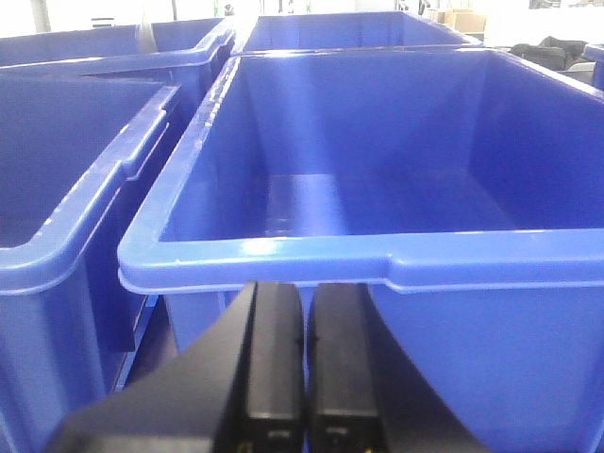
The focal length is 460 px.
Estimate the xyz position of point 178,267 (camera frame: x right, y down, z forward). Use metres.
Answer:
(-0.047, 0.026, 0.197)

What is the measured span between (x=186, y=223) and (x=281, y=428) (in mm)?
201

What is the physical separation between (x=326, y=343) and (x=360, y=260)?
113mm

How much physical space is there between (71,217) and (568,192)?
41.7 cm

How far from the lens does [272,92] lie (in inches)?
24.63

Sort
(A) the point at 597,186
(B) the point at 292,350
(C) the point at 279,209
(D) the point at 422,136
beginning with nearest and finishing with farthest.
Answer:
1. (B) the point at 292,350
2. (A) the point at 597,186
3. (C) the point at 279,209
4. (D) the point at 422,136

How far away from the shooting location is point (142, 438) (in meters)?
0.057

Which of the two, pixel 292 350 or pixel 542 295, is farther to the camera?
pixel 542 295

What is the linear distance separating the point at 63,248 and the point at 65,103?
0.348 m

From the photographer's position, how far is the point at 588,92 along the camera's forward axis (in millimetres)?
409

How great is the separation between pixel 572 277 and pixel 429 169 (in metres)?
0.486

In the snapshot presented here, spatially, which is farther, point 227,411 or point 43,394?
point 43,394

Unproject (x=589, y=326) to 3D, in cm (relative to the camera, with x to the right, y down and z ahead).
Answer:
(14.0, 5.6, 21.8)

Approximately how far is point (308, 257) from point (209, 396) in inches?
5.18

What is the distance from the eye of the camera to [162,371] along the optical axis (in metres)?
0.076

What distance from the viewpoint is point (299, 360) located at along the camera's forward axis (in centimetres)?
8.8

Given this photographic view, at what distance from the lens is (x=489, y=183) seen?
59.3 cm

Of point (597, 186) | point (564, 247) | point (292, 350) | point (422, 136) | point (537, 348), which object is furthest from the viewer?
point (422, 136)

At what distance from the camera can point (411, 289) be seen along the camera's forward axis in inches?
7.74

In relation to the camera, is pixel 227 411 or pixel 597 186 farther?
pixel 597 186

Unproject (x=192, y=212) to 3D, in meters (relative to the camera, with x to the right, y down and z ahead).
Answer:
(-0.059, 0.004, 0.283)

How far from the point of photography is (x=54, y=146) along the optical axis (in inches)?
20.78

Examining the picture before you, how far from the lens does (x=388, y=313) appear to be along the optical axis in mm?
211
